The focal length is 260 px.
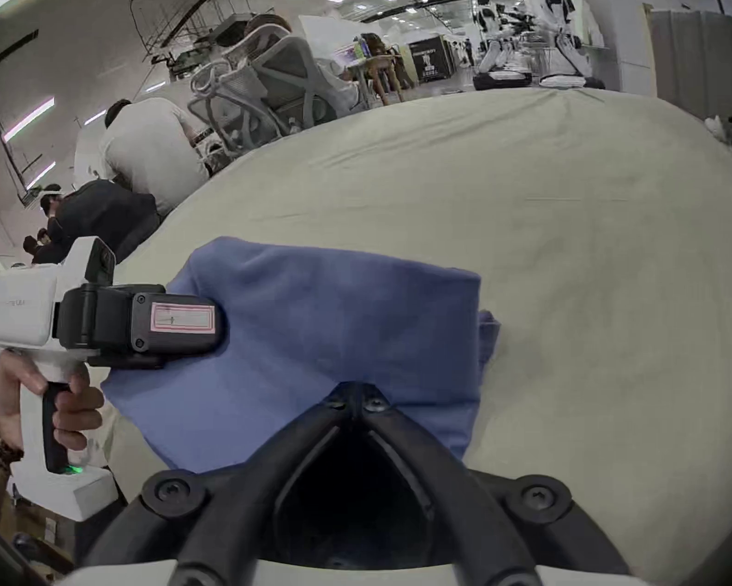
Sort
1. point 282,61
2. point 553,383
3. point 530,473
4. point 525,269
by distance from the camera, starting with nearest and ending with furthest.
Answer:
point 530,473, point 553,383, point 525,269, point 282,61

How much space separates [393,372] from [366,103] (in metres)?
1.426

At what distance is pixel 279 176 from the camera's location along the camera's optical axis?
0.500m

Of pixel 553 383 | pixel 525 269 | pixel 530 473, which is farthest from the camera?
pixel 525 269

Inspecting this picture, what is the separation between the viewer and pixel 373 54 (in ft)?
4.188

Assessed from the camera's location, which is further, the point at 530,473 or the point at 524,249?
the point at 524,249

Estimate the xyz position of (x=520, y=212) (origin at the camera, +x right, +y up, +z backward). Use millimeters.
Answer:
(126, 62, -182)

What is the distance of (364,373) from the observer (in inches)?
4.54

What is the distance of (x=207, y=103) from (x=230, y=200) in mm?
1281

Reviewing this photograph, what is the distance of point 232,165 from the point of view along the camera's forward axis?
3.277 feet

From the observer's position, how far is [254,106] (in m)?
0.915

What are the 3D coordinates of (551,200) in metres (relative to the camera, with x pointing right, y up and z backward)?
(0.160, 0.076, -0.180)

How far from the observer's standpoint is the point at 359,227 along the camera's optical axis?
0.242m

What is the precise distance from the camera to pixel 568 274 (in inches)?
5.14

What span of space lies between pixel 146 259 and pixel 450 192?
2.196 ft

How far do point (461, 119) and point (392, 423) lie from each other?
1.738ft

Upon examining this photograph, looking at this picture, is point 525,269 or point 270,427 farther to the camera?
point 525,269

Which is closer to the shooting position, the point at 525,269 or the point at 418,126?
the point at 525,269

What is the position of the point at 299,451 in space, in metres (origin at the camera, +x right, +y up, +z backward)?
(-0.019, -0.046, -0.066)

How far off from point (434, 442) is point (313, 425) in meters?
0.038

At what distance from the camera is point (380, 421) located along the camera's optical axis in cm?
8.0

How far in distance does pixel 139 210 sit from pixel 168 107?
54.7 cm

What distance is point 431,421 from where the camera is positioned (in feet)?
0.324
